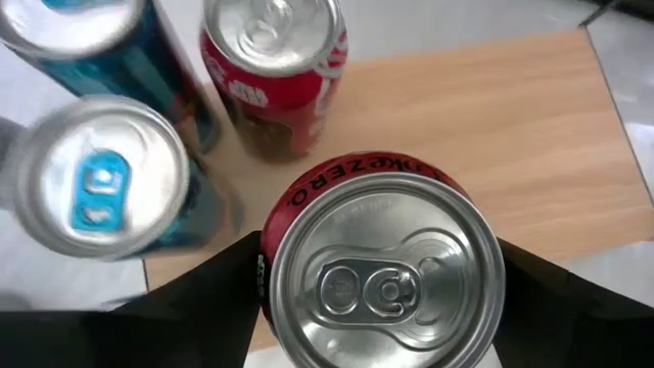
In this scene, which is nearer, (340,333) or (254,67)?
(340,333)

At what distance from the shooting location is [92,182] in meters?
0.100

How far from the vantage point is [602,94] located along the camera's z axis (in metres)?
0.286

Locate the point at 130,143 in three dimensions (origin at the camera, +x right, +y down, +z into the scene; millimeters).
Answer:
(-63, -14, 103)

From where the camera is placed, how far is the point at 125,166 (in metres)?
0.101

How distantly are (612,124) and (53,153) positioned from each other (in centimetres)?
37.8

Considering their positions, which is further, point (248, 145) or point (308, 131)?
point (248, 145)

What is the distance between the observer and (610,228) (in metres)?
0.266

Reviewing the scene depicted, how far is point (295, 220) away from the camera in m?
0.079

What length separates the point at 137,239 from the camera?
0.098 m

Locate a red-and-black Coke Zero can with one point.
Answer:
(383, 270)

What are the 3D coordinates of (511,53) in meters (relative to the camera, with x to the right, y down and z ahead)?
(0.159, -0.116, 0.286)

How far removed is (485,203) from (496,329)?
0.651ft

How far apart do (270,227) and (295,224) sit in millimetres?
14

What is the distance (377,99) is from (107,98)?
0.642ft

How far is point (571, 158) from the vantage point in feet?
0.895

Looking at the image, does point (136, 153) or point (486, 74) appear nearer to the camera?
point (136, 153)

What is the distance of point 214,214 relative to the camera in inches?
5.46
